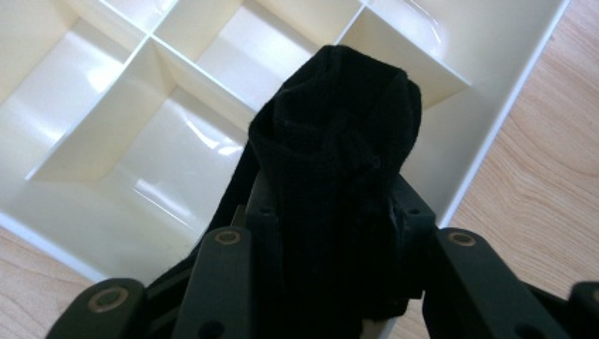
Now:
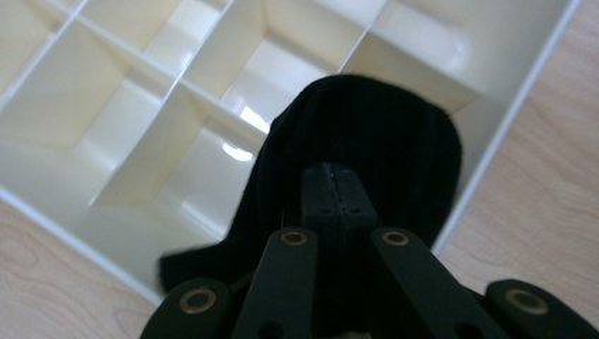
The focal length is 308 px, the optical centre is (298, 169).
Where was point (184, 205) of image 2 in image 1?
[143, 185]
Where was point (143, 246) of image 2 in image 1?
[101, 230]
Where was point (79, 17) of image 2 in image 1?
out of view
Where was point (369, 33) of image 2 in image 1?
[366, 8]
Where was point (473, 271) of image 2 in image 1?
hidden
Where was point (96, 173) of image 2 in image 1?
[31, 141]
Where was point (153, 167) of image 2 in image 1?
[109, 138]
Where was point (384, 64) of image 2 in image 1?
[374, 43]
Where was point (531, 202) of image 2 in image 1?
[493, 191]
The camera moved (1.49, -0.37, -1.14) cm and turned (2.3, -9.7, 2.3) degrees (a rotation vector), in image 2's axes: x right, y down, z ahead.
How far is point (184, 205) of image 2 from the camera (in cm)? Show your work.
Same point in image 1: (143, 185)
Lens distortion: small
Without the rotation = (143, 185) rotated by (-2.3, 9.7, -2.3) degrees = (204, 201)
Disparity in x = 204 − 184 = 20 px
Pixels from centre = 204 − 298 = -94 px
Depth = (focal length × move right − pixels from centre × move ahead) ÷ disparity = (308 × 1.49 − (-94) × (-1.14)) ÷ 20 = (458.92 − 107.16) ÷ 20 = 351.76 ÷ 20 = 17.6 cm
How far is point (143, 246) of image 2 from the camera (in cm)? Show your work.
Same point in image 1: (101, 230)
Lens distortion: small
Without the rotation = (101, 230) rotated by (-2.3, 9.7, -2.3) degrees = (169, 243)
Disparity in x = 169 − 143 = 26 px
Pixels from centre = 169 − 298 = -129 px
Depth = (focal length × move right − pixels from centre × move ahead) ÷ disparity = (308 × 1.49 − (-129) × (-1.14)) ÷ 26 = (458.92 − 147.06) ÷ 26 = 311.86 ÷ 26 = 12.0 cm
